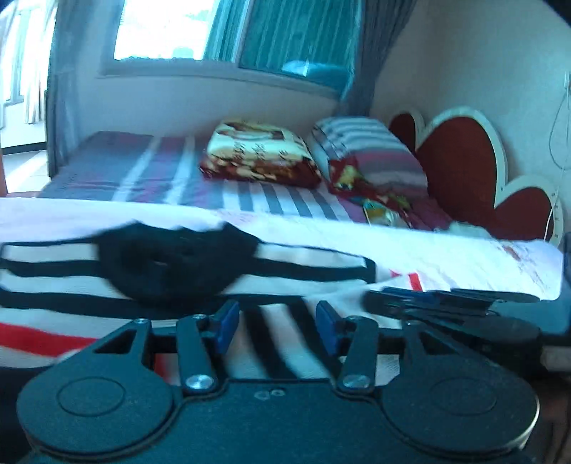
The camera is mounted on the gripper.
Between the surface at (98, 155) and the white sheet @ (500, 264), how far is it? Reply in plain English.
Looks like 1.542m.

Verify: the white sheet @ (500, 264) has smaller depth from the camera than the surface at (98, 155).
Yep.

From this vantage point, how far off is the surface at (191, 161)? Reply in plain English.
The depth is 1.141m.

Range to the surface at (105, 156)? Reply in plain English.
It's about 1.042m away.

